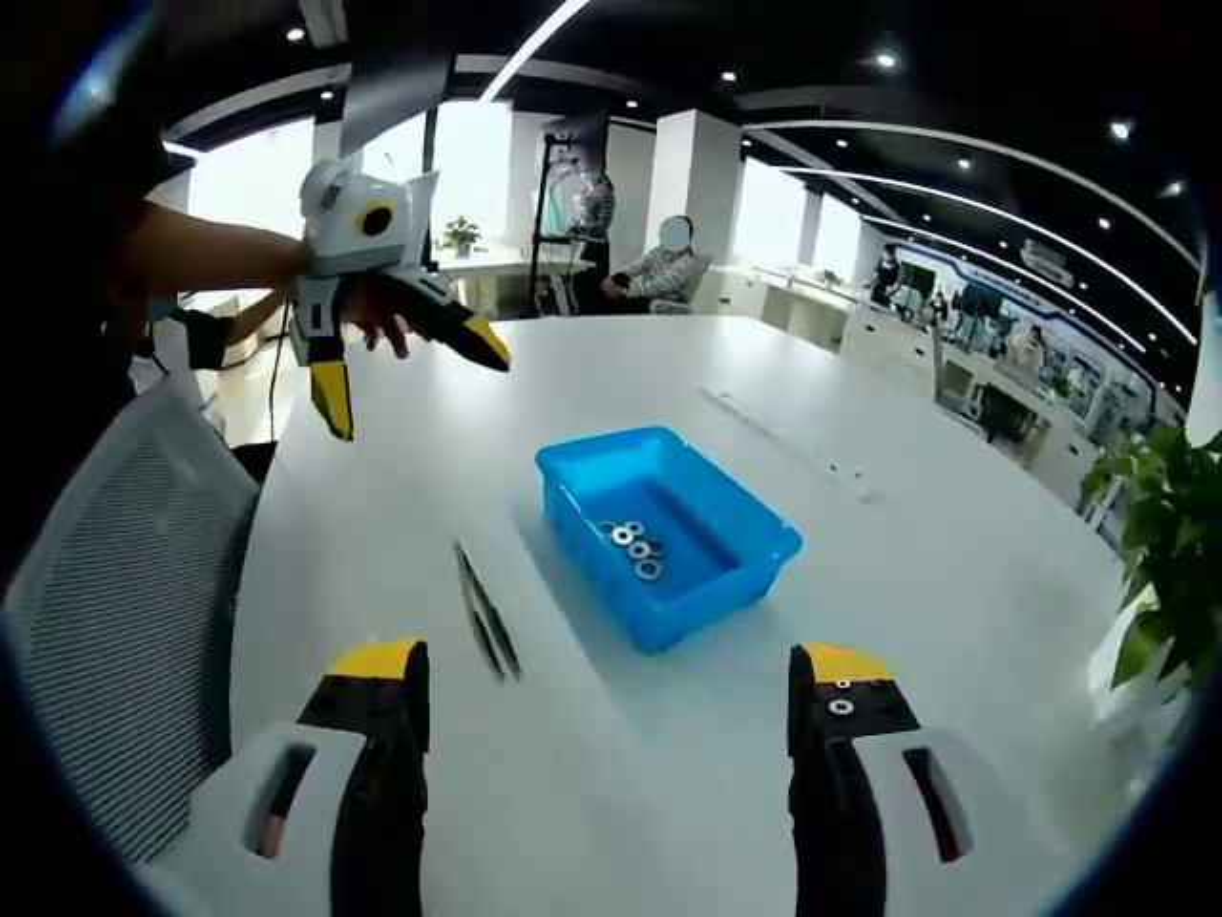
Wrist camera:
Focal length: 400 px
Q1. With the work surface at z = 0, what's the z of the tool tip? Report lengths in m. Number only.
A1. 0.091

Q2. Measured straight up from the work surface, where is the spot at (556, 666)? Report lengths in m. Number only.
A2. 0.000

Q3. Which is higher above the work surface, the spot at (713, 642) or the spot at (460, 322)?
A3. spot at (460, 322)

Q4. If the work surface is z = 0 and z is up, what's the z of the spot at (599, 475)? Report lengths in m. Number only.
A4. 0.021

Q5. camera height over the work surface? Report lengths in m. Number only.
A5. 0.211

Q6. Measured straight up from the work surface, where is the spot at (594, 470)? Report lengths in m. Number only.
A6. 0.027

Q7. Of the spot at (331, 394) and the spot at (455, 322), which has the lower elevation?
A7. spot at (331, 394)

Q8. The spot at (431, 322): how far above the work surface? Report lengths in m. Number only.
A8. 0.143

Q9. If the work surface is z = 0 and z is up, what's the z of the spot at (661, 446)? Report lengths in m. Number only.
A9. 0.038

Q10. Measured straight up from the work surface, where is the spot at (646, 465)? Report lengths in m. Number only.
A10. 0.019

